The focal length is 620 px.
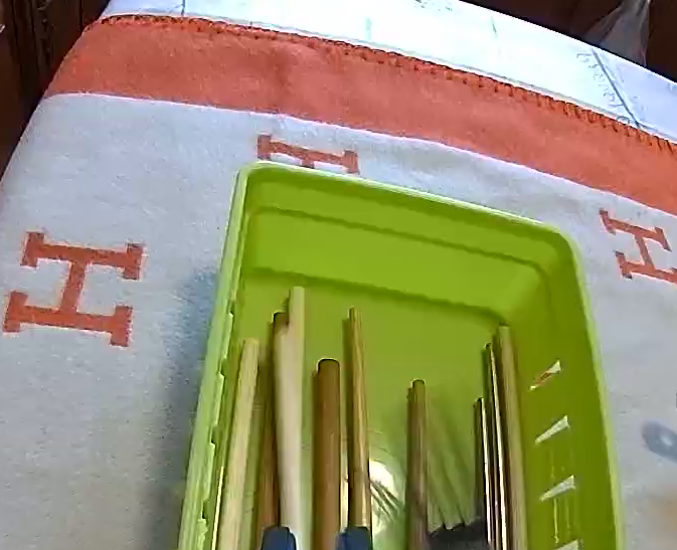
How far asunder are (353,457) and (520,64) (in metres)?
0.306

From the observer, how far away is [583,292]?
0.646ft

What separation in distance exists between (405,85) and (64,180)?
0.182m

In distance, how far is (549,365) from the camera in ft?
0.663

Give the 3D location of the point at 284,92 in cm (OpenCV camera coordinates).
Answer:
(-2.6, -9.1, 29.5)

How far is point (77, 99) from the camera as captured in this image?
10.39 inches

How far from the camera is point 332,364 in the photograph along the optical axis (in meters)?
0.202

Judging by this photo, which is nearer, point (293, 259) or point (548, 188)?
point (293, 259)

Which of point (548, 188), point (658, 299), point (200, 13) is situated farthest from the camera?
point (200, 13)

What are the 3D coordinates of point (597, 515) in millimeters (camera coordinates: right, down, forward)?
(75, 66, 157)

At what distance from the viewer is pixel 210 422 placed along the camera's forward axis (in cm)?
14.3

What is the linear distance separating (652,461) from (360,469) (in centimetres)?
12.8

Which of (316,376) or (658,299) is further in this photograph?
(658,299)

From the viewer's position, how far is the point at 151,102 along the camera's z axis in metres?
0.272

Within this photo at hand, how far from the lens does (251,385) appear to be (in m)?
0.191

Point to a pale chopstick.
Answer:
(298, 516)

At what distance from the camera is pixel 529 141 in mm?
323

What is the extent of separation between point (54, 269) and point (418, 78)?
0.716 feet

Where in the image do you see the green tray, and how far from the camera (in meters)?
(571, 354), 0.193 meters
